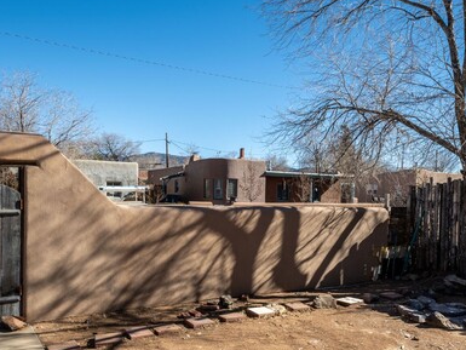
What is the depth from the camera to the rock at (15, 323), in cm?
587.9
